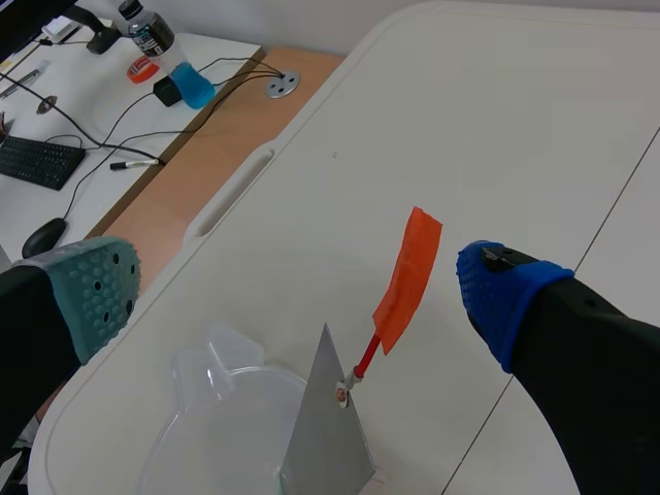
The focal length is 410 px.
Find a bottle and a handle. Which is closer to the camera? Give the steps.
Bottle: at (150, 31), depth ~ 72.2 cm
Handle: at (228, 195), depth ~ 37.8 cm
Comparison: 37.8 < 72.2
Closer: handle
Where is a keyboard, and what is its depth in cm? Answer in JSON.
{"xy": [37, 162], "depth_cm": 97.9}
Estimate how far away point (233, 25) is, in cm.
92.0
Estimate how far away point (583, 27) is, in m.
0.316
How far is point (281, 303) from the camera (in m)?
0.293
